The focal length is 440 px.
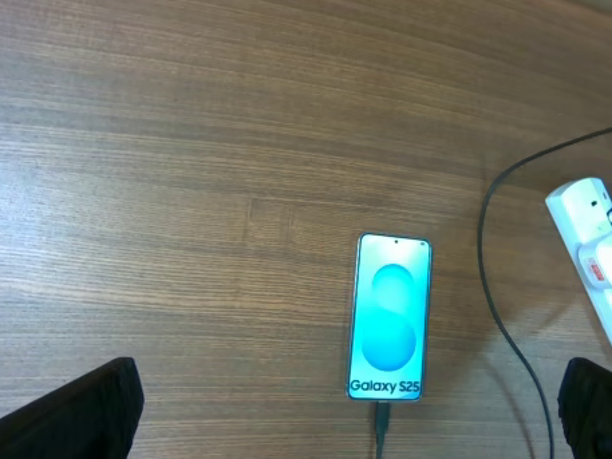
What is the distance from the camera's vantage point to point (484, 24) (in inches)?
17.68

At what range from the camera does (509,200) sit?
429 millimetres

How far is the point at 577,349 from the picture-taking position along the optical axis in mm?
422

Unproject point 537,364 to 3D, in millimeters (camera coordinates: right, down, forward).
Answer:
(233, 137, 413)

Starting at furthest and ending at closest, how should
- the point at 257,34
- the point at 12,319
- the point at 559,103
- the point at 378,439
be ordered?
the point at 559,103
the point at 257,34
the point at 378,439
the point at 12,319

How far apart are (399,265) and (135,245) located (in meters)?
0.225

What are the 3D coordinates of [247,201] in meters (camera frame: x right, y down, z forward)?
(-0.050, -0.025, 0.387)

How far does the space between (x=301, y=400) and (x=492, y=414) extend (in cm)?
18.6

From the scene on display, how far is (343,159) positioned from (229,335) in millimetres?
185

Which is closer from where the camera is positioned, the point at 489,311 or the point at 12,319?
the point at 12,319

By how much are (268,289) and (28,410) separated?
0.308 metres

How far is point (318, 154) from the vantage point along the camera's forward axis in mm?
402

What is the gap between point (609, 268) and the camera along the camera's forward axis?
0.378 m

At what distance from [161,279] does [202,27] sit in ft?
0.738

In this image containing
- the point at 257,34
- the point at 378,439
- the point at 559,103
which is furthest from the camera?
the point at 559,103

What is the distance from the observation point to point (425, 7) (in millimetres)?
439

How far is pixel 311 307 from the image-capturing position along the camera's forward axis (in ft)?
1.261

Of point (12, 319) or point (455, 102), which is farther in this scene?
point (455, 102)

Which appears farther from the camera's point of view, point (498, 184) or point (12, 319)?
point (498, 184)

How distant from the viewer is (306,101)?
406 mm

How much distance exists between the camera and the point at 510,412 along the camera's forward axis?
40.2cm

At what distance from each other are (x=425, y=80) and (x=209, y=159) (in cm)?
22.7

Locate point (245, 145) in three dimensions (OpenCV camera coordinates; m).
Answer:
(-0.052, -0.075, 0.393)
